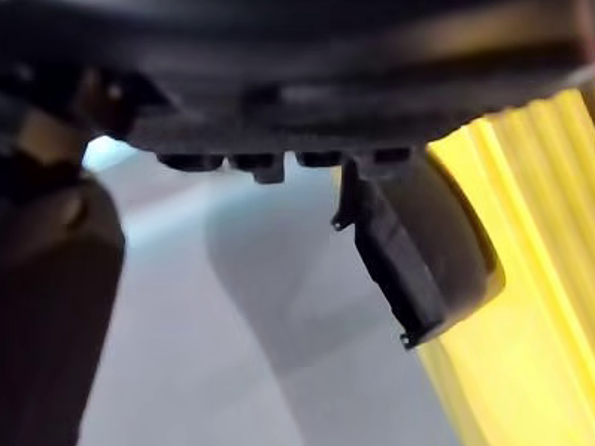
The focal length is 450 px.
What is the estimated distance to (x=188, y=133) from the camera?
2.75 inches

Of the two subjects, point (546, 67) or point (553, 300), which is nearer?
point (546, 67)

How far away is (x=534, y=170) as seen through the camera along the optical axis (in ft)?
0.68

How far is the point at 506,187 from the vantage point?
0.756 feet

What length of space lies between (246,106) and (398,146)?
0.03 meters

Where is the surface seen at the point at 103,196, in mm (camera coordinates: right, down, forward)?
(-28, -4, 62)

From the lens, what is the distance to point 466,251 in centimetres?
28.0

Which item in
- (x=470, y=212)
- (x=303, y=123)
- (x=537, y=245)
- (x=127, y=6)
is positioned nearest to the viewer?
(x=127, y=6)

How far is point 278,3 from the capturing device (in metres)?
0.05

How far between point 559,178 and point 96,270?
199 millimetres

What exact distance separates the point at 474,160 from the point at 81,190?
0.23 meters

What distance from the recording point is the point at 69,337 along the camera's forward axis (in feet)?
0.19

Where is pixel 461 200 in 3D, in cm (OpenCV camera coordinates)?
(9.7, -1.2, 28.5)

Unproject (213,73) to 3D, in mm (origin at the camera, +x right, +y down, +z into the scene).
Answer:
(-10, -17, 52)

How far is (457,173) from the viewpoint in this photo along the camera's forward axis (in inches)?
11.03

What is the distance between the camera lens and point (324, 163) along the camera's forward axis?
3.73 inches

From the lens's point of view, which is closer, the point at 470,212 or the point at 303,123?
the point at 303,123

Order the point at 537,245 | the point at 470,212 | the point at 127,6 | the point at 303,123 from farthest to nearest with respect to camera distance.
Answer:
the point at 470,212 → the point at 537,245 → the point at 303,123 → the point at 127,6

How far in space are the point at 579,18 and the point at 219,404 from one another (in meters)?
0.80

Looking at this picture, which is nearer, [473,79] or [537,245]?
[473,79]

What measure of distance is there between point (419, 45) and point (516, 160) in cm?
18.6

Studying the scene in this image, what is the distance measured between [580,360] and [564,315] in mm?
25

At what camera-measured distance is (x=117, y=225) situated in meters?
0.07
